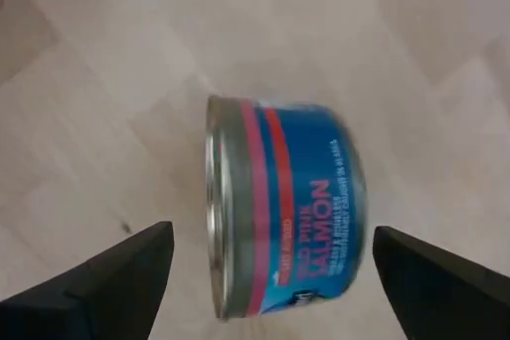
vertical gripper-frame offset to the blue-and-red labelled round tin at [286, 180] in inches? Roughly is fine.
1in up

